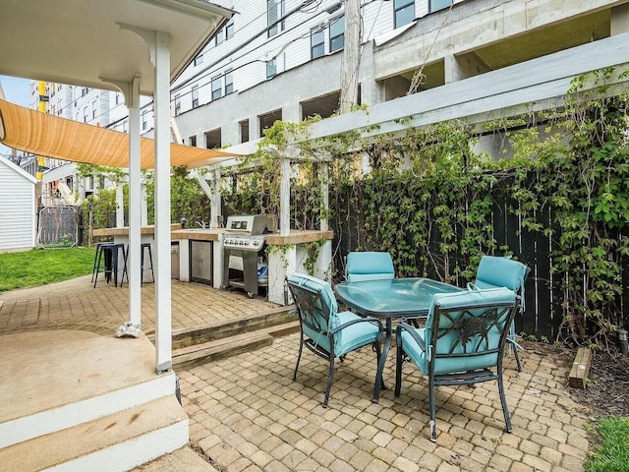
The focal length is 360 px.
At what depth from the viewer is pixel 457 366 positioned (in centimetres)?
248

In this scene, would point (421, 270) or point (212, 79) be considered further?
point (212, 79)

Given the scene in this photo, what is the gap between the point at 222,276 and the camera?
254 inches

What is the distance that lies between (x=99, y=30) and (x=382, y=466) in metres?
3.55

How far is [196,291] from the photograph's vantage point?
620cm

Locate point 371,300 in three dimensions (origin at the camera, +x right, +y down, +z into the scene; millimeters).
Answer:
(515, 577, 3184)

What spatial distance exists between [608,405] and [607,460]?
912 mm

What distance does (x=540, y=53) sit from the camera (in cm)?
987

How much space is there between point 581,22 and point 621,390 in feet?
29.6

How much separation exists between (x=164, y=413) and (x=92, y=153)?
481 centimetres

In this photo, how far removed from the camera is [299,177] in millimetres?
6395

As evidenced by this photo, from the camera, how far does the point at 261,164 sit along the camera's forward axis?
5.95 metres

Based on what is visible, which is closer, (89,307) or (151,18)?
(151,18)

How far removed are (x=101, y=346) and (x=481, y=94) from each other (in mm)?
4053

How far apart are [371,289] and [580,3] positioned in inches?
337

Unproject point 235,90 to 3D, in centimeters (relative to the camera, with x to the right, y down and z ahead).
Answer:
(-350, -642, 1573)

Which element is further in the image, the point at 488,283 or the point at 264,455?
the point at 488,283

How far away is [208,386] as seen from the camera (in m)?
3.20

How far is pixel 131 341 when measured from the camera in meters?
3.17

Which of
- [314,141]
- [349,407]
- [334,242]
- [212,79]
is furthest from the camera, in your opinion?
[212,79]

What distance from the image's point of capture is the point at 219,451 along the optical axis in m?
2.29

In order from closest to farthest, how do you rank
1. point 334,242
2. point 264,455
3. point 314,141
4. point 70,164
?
point 264,455, point 314,141, point 334,242, point 70,164

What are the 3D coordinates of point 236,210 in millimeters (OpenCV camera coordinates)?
(-1697, -544, 7715)
